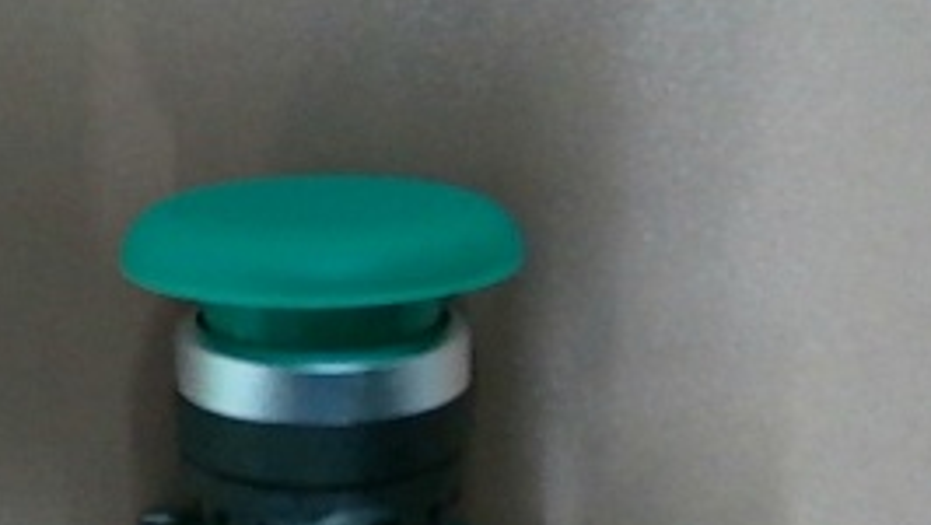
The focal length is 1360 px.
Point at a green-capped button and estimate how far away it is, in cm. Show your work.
Pixel: (299, 264)
Edge pixels: (124, 264), (519, 264)
Size in pixels = 519 - 124 = 395 px
Actual size ≈ 3.7 cm
Distance = focal length × actual size / size in pixels = 1360 × 3.7 / 395 = 12.7 cm
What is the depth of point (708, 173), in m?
0.152
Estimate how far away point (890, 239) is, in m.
0.155
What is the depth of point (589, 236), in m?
0.152
